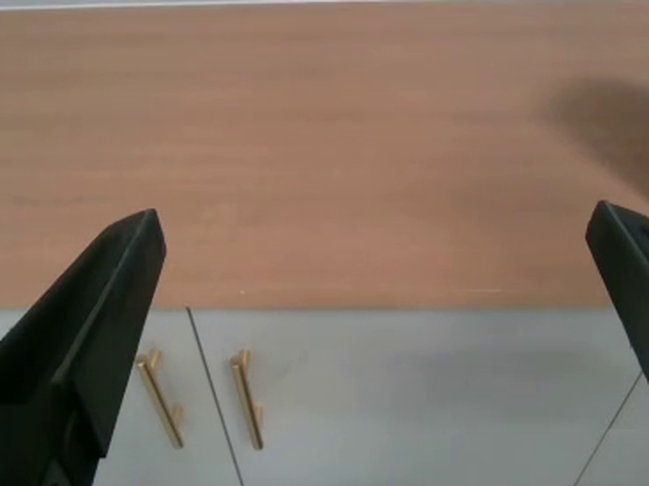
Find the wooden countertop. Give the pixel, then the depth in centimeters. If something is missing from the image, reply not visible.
[301, 136], 58.7 cm
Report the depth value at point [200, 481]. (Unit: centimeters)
73.2
